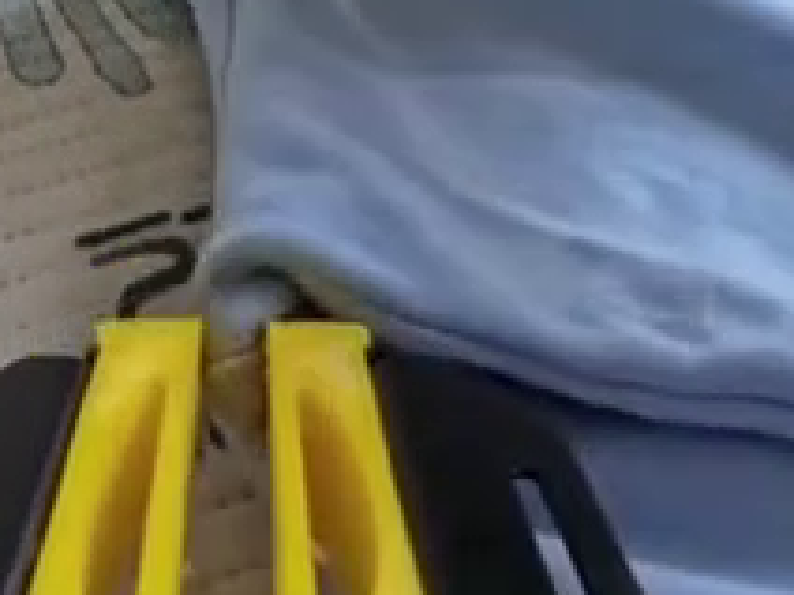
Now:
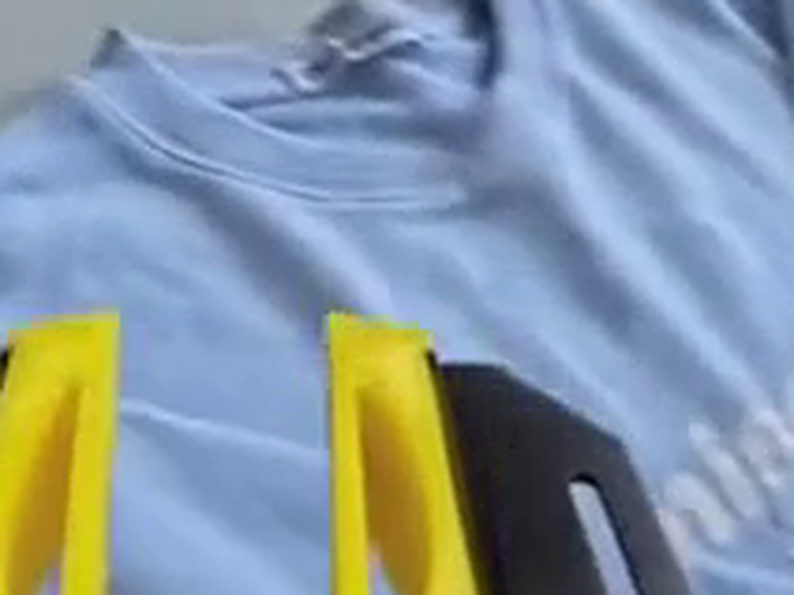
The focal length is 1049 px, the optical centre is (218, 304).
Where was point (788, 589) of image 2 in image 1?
out of view
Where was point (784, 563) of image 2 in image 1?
out of view
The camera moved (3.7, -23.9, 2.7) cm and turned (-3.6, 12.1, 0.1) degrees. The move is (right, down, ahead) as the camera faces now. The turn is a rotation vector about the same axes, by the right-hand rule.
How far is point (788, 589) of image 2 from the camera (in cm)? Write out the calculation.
Same point in image 1: out of view, so can't triangulate
Depth by eye ≈ 34.5 cm
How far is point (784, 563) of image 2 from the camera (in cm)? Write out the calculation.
Same point in image 1: out of view, so can't triangulate
Depth by eye ≈ 35.2 cm
